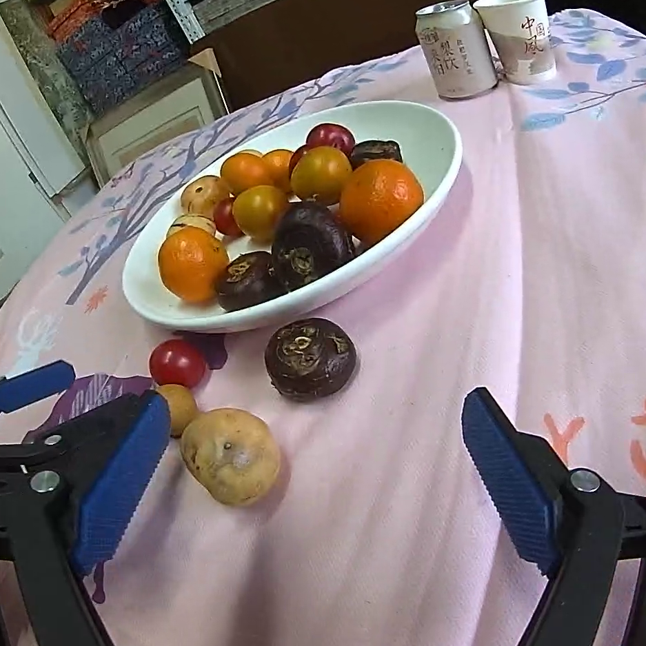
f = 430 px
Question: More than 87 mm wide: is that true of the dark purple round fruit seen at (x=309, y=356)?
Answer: No

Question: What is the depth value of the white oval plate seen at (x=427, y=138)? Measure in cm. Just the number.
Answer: 28.4

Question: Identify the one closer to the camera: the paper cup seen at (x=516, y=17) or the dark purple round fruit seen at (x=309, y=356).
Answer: dark purple round fruit

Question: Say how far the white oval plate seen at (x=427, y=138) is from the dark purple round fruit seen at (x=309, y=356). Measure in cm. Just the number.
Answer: 18.7

